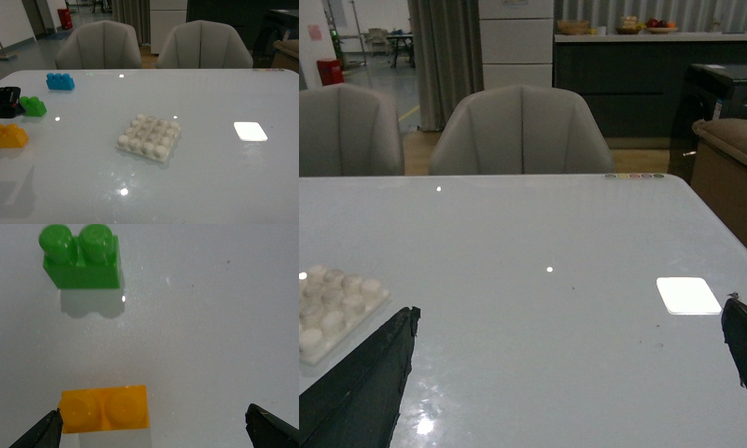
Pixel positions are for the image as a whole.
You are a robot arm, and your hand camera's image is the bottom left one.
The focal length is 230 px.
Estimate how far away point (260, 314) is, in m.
0.231
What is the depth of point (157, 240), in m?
0.253
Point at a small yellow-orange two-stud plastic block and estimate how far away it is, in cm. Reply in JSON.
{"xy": [105, 409], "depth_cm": 15.5}
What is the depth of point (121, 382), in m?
0.221
